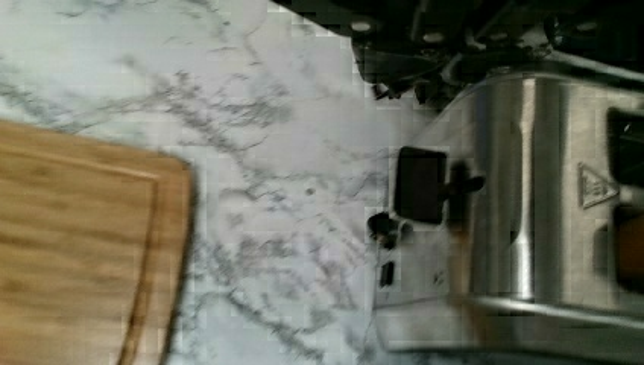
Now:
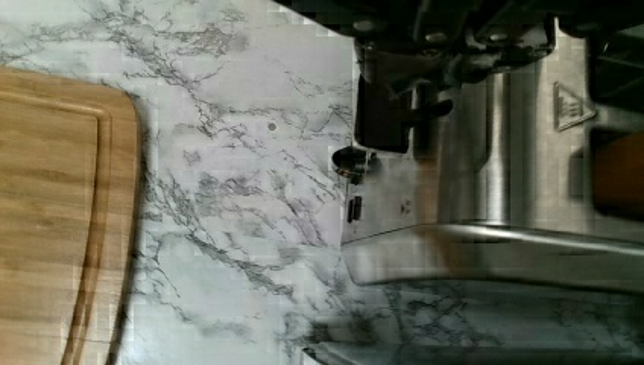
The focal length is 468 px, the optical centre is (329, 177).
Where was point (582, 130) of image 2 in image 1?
[606, 207]
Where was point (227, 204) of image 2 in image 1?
[265, 265]
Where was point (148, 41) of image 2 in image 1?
[202, 113]
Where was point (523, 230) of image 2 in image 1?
[550, 303]
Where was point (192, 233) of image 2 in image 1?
[230, 293]
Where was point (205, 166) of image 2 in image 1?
[247, 228]
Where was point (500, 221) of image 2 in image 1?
[528, 294]
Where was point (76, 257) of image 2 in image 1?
[124, 315]
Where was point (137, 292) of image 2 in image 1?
[174, 352]
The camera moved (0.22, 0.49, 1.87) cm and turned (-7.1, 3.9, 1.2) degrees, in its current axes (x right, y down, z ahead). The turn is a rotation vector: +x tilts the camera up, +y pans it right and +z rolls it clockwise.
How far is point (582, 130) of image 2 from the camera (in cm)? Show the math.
Same point in image 1: (606, 207)
Lens distortion: small
With the camera's turn undone = (606, 207) rotated by (7.1, -3.9, -1.2) degrees = (565, 144)
Disparity in x = 565 - 582 = -17 px
Pixels from centre = 565 - 329 = 236 px
Depth = (focal length * move right - pixels from centre * move ahead) / disparity = (468 * 0.22 - 236 * 1.87) / (-17) = (102.96 - 441.32) / (-17) = -338.36 / (-17) = 19.9 cm
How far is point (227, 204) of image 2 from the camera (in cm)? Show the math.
Same point in image 1: (265, 265)
Lens distortion: small
With the camera's turn undone = (265, 265) rotated by (7.1, -3.9, -1.2) degrees = (235, 208)
Disparity in x = 235 - 227 = 8 px, too small to triangulate
Depth ~ 34.8 cm
